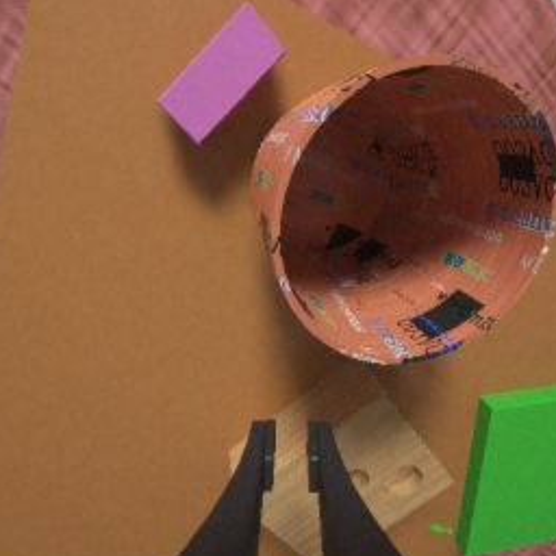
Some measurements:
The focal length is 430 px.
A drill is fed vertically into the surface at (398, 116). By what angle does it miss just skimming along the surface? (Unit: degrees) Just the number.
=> 5
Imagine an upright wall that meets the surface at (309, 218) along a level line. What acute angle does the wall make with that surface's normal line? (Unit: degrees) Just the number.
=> 0
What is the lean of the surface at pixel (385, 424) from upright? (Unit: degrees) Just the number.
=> 90
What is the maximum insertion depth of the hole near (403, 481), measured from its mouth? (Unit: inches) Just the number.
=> 0.4
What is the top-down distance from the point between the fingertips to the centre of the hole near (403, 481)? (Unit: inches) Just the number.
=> 5.3
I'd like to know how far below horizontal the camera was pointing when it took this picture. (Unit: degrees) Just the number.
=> 69
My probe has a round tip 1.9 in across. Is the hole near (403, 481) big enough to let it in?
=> No
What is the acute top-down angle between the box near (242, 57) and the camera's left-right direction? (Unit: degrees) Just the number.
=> 44
